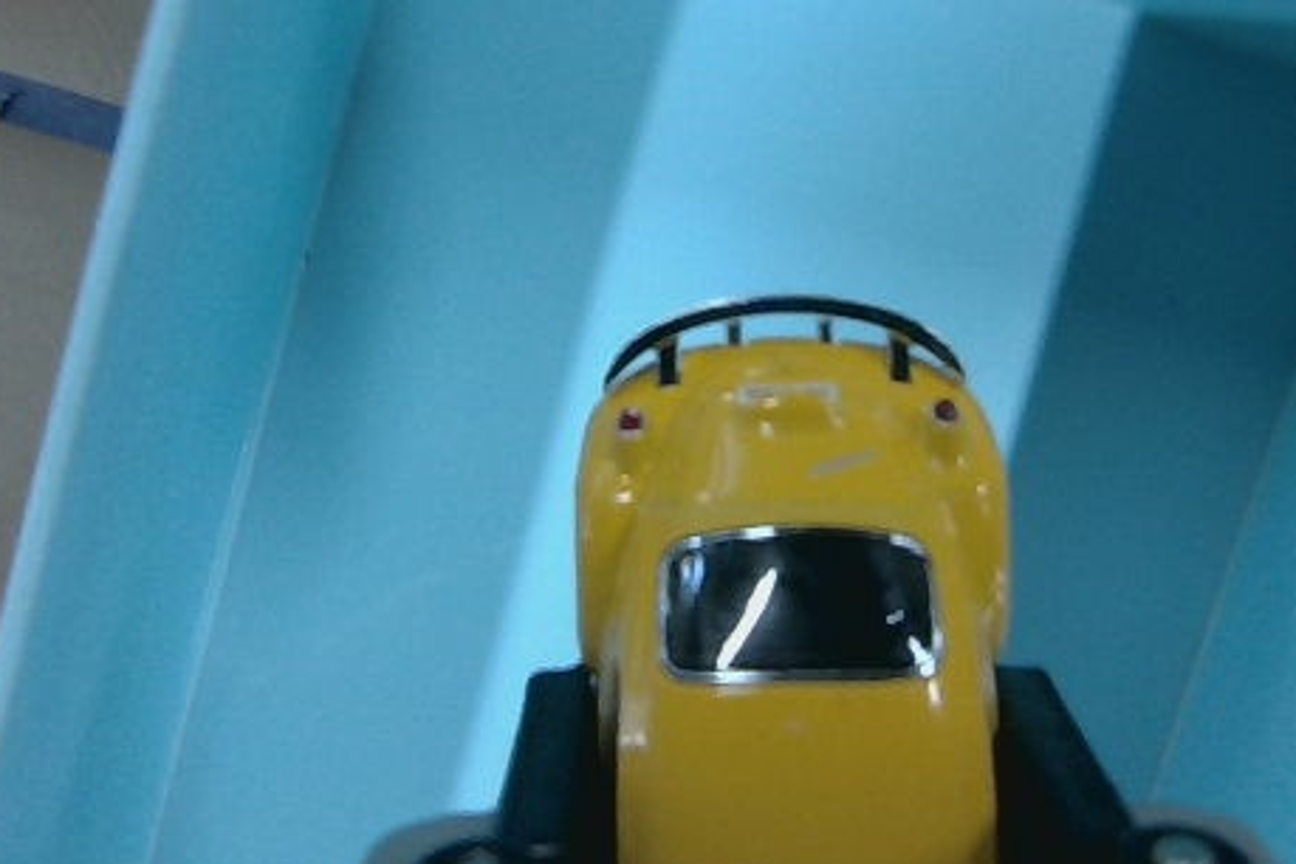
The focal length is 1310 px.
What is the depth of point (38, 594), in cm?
18.9
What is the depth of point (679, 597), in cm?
13.1
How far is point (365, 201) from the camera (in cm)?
27.8
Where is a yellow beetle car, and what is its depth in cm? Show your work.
Position in the image: (792, 498)
Edges: (580, 622), (1006, 622)
Apparent size = 1006 − 580 = 426 px
Actual size ≈ 4.7 cm
Depth = focal length × actual size ÷ apparent size = 1310 × 4.7 ÷ 426 = 14.5 cm
